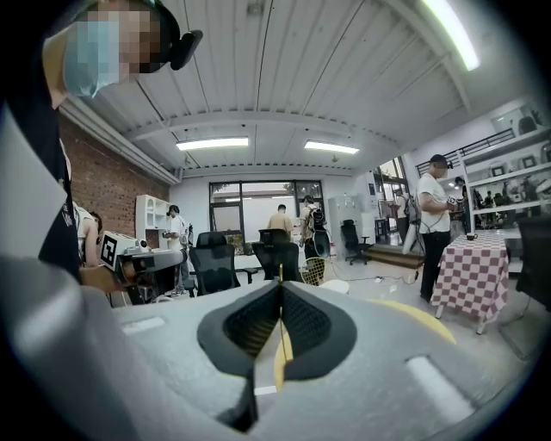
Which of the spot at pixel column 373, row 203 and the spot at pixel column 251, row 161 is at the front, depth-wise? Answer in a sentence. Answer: The spot at pixel column 251, row 161 is the nearer one.
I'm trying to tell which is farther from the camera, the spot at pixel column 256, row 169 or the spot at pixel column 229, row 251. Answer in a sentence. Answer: The farther one is the spot at pixel column 256, row 169.
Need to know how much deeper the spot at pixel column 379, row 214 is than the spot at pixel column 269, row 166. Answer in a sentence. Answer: The spot at pixel column 379, row 214 is 0.82 m farther back.
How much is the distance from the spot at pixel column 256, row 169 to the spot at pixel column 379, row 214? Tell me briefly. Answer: Roughly 4.97 m in a straight line.
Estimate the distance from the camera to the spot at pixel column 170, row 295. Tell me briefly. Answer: 1.85 m, roughly.
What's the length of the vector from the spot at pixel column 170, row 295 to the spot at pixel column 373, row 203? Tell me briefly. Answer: About 6.67 m apart.
